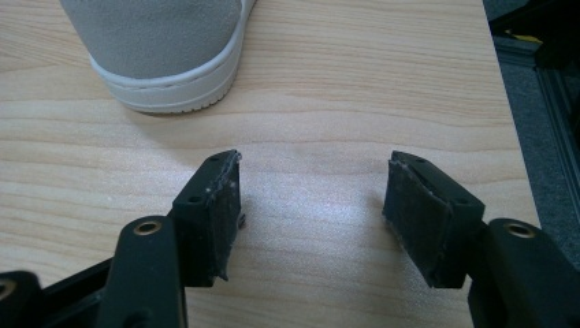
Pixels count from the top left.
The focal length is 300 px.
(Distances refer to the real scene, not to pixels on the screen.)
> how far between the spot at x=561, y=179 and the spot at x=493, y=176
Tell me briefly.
Roughly 101.5 cm in a straight line.
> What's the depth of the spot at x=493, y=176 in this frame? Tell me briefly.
About 11.6 cm from the camera.
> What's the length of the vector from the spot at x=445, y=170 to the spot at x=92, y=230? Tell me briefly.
About 13.3 cm.
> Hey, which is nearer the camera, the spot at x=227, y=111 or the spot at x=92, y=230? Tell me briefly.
The spot at x=92, y=230.
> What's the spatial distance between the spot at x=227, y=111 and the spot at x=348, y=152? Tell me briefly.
Approximately 5.5 cm.
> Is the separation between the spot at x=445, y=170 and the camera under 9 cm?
No.
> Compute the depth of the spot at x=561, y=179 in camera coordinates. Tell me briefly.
Looks like 84.8 cm.
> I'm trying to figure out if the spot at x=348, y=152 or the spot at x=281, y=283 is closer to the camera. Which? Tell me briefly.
The spot at x=281, y=283 is nearer.
